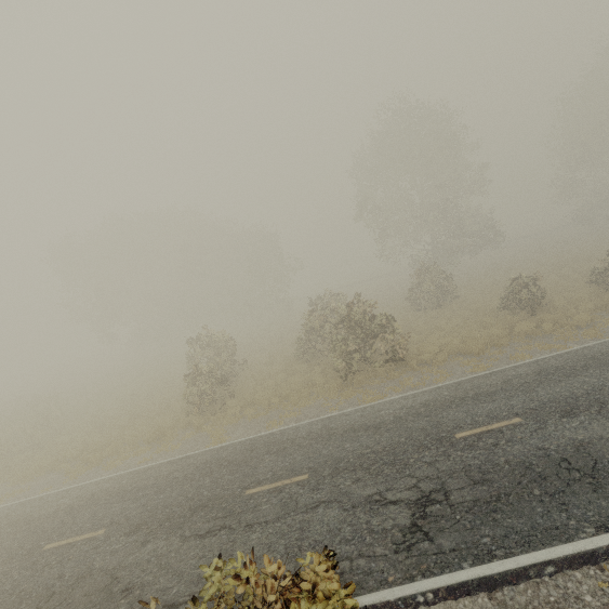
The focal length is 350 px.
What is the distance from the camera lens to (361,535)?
674cm

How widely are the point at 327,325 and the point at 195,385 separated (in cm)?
764

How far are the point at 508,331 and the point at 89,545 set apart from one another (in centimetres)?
1796

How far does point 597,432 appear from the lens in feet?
24.8

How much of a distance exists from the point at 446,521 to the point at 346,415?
19.2ft

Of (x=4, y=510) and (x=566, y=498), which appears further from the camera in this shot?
(x=4, y=510)

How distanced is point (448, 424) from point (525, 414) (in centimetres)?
197

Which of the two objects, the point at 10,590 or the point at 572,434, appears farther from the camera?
the point at 10,590

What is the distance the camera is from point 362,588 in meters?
5.71

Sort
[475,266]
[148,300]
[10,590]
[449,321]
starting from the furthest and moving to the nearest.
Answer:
[148,300] → [475,266] → [449,321] → [10,590]

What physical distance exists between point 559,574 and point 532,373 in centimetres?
729

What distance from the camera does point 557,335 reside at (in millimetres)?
14129

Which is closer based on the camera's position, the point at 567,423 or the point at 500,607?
the point at 500,607

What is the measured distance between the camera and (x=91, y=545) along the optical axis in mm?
8994

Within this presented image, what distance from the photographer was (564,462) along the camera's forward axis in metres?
7.01

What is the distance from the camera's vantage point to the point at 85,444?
57.3 ft

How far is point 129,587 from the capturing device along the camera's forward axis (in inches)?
284

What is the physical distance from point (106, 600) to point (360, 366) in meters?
12.7

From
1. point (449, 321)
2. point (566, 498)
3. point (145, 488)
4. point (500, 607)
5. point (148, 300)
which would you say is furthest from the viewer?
point (148, 300)

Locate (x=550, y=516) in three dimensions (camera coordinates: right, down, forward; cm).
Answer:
(443, 383, 595)
